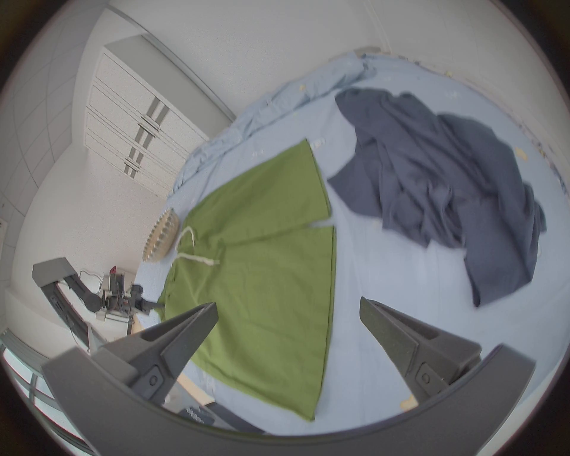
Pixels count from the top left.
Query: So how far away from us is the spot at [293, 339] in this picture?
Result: Roughly 0.172 m from the viewpoint.
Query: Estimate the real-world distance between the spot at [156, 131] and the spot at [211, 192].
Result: Around 1.389 m.
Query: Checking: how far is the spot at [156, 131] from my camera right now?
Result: Looks like 1.070 m.
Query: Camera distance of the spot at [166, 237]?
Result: 0.494 m, roughly.
